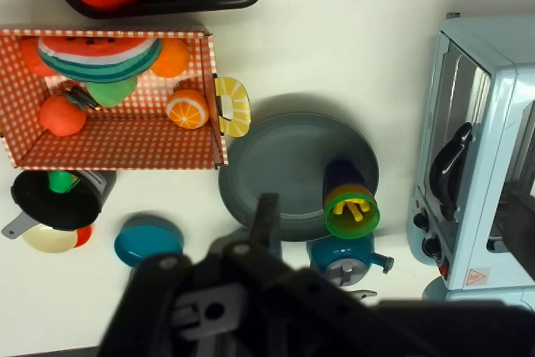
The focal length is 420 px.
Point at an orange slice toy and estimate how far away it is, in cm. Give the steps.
Pixel: (188, 109)
Endpoints: (187, 89), (187, 129)
Apparent size = 129 - 89 = 40 px
Actual size ≈ 5.3 cm
Distance from the camera = focal length × actual size / apparent size = 420 × 5.3 / 40 = 55.6 cm
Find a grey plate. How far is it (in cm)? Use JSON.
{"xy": [284, 158], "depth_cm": 65.5}
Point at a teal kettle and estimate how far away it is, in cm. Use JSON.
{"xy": [341, 255], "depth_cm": 68.3}
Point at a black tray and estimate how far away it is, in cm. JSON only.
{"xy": [171, 8], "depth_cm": 50.8}
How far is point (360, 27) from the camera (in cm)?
56.4
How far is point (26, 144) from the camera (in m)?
0.54
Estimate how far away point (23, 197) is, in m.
0.59
